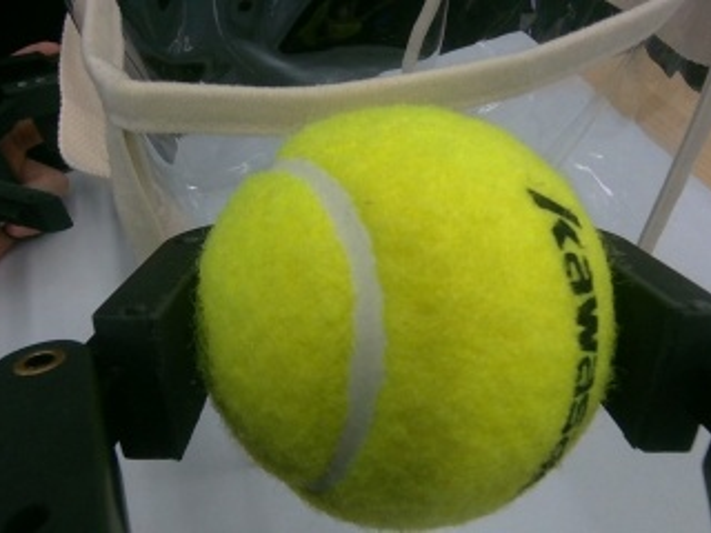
distance camera the yellow tennis ball near column 407, row 318
(in meters) Answer in JSON. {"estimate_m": 0.048}
Quick one: how much further out is the spot at pixel column 552, row 65 than the spot at pixel column 641, row 329? (in meters) Answer in JSON. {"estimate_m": 0.033}
Is the spot at pixel column 116, row 118 nearer the camera than the spot at pixel column 643, row 136 is? Answer in JSON. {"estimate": true}
